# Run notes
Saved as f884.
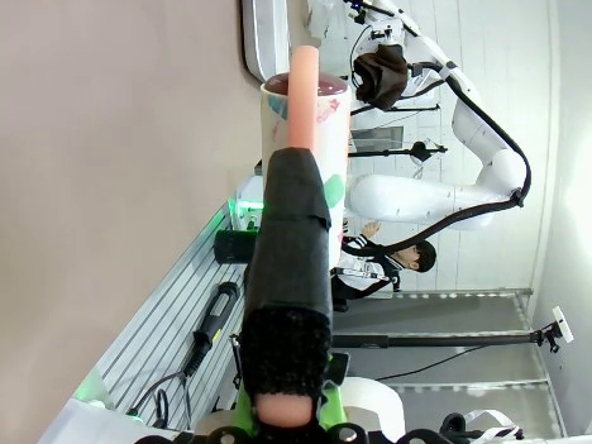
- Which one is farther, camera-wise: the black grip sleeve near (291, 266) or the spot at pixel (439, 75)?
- The spot at pixel (439, 75)
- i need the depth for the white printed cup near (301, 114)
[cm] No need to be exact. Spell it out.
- Seventeen centimetres
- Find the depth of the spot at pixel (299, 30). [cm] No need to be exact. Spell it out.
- Two hundred thirty-two centimetres
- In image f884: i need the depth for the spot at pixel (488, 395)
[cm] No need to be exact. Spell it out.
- Three hundred forty centimetres
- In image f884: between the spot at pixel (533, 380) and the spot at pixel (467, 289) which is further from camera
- The spot at pixel (467, 289)
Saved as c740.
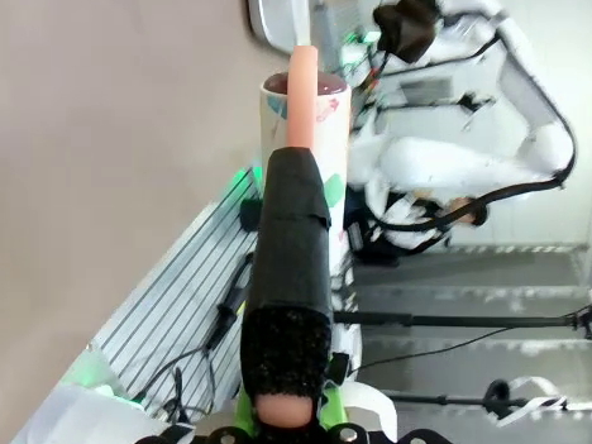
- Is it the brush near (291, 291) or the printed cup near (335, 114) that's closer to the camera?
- The brush
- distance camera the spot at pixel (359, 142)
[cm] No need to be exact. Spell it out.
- One hundred seven centimetres
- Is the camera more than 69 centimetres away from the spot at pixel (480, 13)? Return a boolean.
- True
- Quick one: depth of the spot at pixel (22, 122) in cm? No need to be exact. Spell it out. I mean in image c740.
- Thirty centimetres
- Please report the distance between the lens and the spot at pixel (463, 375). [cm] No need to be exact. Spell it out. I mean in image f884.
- Three hundred sixty-two centimetres
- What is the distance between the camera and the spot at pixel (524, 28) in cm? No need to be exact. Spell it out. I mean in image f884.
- Three hundred forty-six centimetres
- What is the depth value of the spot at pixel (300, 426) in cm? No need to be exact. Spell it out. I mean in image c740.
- Ten centimetres
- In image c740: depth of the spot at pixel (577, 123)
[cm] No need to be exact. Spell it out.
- Three hundred fifty-four centimetres
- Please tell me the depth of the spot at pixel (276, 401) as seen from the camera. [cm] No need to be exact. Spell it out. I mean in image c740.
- Ten centimetres
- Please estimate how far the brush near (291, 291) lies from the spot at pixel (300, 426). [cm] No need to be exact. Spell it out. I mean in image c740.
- Four centimetres
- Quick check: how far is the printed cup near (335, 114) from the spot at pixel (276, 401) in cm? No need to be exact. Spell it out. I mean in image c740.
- Twelve centimetres
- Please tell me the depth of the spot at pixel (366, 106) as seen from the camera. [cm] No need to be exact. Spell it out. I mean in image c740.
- Two hundred seventy-two centimetres
